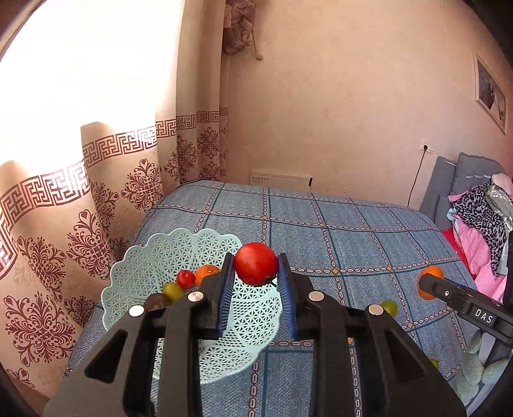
> If a sideways scanning beam hits the red tomato at pixel column 255, row 261 after the green fruit at pixel column 172, row 290, is it travelling toward the right or left?
right
> In a re-render with exponential distance fog, which would show stronger contrast, the green fruit at pixel column 172, row 290 or the red tomato at pixel column 255, row 261?
the red tomato
> If the gripper traveled in a straight line from the camera to each object, which trip would be shorter, the green fruit at pixel column 172, row 290 or the red tomato at pixel column 255, row 261?
the red tomato
> If the image's left-right axis were kept as is, which side of the red tomato at pixel column 255, row 261 would the green fruit at pixel column 172, row 290 be on: left or right?
left
